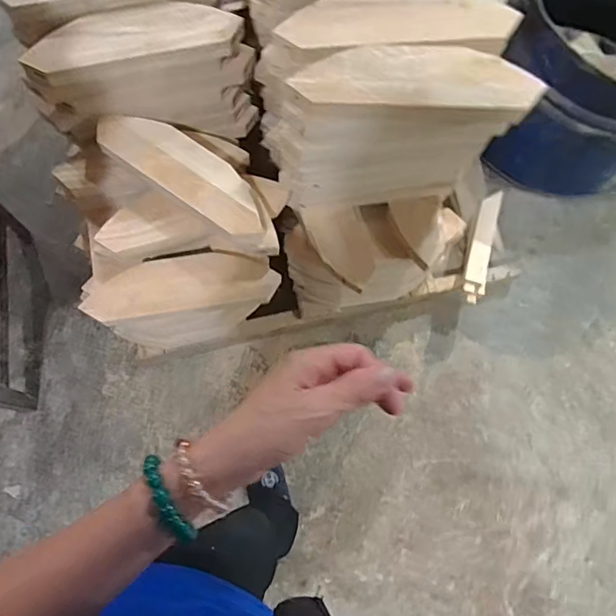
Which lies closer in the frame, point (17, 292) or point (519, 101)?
point (519, 101)

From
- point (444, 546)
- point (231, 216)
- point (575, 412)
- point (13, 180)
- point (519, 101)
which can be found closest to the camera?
point (519, 101)

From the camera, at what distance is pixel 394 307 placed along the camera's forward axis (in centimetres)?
122.9

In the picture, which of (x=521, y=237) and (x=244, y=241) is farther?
(x=521, y=237)

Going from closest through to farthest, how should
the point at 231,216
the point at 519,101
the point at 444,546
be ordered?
the point at 519,101, the point at 231,216, the point at 444,546

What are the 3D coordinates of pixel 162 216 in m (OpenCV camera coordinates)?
(-0.244, -0.152, 0.812)

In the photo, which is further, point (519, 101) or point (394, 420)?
point (394, 420)

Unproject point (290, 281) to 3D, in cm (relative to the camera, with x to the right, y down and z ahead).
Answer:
(-4.4, -6.2, 116.6)

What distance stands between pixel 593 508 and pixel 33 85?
4.626ft

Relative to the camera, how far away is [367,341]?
125.7 cm

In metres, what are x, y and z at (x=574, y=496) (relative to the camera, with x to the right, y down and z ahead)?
(0.607, 0.433, 1.193)

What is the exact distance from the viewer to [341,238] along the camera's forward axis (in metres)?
0.89

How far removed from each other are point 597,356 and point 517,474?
0.37 m

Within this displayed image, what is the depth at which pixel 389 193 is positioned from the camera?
90.7cm

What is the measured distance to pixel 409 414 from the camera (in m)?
1.19

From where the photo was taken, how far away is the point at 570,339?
1314mm

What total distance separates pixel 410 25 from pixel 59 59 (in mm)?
512

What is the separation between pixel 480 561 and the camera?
113.3cm

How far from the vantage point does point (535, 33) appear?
1196 millimetres

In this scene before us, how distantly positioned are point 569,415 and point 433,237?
0.65 metres

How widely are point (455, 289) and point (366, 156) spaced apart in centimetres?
56.6

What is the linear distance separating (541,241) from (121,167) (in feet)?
3.52

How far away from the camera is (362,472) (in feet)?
3.85
